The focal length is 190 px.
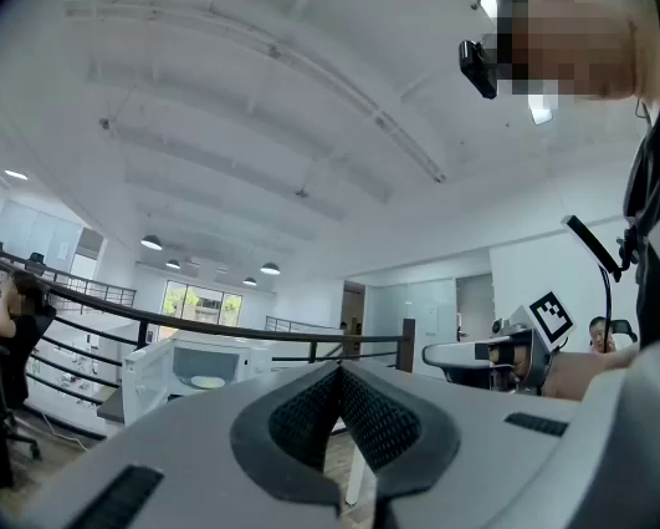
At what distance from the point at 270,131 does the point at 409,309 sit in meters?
5.195

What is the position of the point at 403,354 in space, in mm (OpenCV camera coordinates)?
(1127, 1397, 2622)

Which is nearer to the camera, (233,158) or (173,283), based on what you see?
(233,158)

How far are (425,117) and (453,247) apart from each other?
1.856 m

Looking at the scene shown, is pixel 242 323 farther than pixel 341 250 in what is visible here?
Yes

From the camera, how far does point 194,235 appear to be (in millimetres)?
6047

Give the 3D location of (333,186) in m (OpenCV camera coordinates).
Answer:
(0.069, -1.696, 3.884)

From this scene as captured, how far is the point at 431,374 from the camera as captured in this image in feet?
12.850

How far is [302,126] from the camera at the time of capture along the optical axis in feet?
8.303

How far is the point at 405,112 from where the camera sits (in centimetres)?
188.0

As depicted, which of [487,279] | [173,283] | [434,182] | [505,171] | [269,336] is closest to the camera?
[269,336]

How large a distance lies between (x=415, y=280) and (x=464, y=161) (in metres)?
3.407

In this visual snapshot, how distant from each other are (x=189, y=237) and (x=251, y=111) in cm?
561.5

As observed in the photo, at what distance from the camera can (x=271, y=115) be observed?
2.351 meters

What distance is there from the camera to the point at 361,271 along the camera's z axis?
3.915m

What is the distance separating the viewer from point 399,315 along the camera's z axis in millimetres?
5130

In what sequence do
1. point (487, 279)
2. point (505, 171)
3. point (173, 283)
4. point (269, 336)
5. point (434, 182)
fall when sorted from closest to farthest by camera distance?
1. point (269, 336)
2. point (505, 171)
3. point (434, 182)
4. point (487, 279)
5. point (173, 283)

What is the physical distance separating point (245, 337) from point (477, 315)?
474.8 cm

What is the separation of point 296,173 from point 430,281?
13.964ft

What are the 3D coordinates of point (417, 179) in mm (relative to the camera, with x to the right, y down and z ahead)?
(1623, -1606, 3154)

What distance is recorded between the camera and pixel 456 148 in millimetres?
2216

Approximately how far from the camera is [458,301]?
159.47 inches

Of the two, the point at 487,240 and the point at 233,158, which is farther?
the point at 233,158
